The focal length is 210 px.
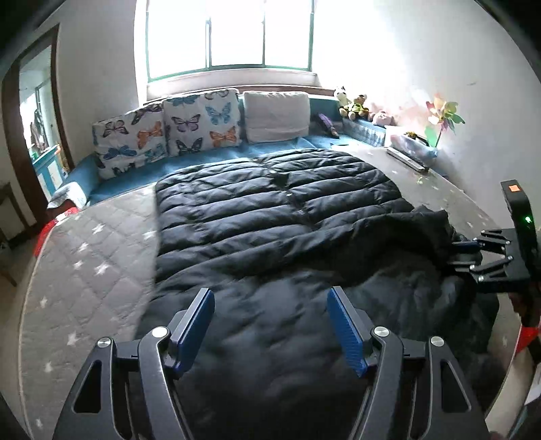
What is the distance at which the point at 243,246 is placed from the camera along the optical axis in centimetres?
26.6

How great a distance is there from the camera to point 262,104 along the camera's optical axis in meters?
1.78

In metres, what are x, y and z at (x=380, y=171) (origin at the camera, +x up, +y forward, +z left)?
(0.145, 0.424, -0.259)

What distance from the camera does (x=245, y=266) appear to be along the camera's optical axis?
225 millimetres

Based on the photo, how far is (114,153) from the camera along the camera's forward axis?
1.34 meters

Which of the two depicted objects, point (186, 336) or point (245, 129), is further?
point (245, 129)

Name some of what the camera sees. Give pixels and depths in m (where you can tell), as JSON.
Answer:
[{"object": "large black quilted puffer jacket", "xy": [270, 203], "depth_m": 0.344}, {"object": "plain pillow", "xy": [277, 115], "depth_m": 1.898}, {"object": "pinwheel", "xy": [443, 115]}, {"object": "doorway", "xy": [37, 128]}, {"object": "grey star-patterned mattress", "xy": [84, 257]}]

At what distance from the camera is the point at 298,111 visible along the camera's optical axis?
1.95 m

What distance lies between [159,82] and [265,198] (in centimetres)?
269.4

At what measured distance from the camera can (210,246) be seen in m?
0.26

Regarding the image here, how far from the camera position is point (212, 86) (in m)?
2.15

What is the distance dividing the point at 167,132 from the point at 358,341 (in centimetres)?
202.2

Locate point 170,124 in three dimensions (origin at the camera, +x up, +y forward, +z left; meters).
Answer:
(0.983, 1.521, 0.900)

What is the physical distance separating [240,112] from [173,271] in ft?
6.66

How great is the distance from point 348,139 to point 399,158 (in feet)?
5.17

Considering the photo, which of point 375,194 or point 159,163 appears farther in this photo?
point 159,163

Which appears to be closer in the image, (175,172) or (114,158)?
(175,172)

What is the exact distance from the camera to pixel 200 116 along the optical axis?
159.0 cm
